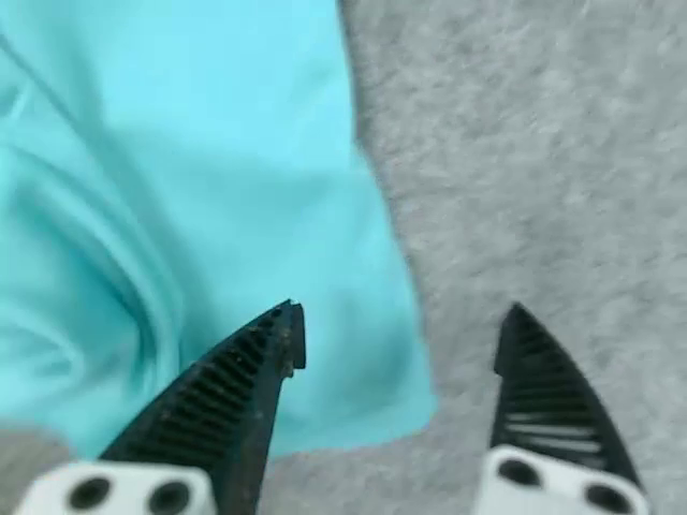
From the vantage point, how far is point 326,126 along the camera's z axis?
15.6 centimetres

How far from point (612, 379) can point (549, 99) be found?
5.27 inches

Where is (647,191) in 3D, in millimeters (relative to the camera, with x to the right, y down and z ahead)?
(113, -22, 179)

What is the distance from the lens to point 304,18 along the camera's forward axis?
0.463 feet

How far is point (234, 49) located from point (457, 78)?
0.07 m

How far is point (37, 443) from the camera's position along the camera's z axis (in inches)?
8.19

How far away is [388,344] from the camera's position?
199 millimetres

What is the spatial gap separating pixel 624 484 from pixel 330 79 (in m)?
0.12

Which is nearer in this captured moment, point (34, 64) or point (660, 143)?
point (34, 64)

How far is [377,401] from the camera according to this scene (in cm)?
21.3

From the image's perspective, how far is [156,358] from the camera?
190 mm

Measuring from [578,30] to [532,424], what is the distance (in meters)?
0.12

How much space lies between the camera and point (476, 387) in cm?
21.4

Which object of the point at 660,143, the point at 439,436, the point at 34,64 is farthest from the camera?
the point at 439,436

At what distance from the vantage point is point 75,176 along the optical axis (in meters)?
0.16

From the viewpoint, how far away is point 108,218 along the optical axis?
0.16 m

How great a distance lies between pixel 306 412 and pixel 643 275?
0.489 feet

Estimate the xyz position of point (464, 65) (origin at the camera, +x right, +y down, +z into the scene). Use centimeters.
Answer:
(3.9, -5.7, 15.1)

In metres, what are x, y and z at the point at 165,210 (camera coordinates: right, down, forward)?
(-0.059, -0.014, 0.166)

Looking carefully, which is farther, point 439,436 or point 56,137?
point 439,436

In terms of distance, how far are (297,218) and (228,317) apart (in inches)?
1.92

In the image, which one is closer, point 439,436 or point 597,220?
point 597,220

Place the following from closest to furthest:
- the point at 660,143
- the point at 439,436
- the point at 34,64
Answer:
the point at 34,64
the point at 660,143
the point at 439,436
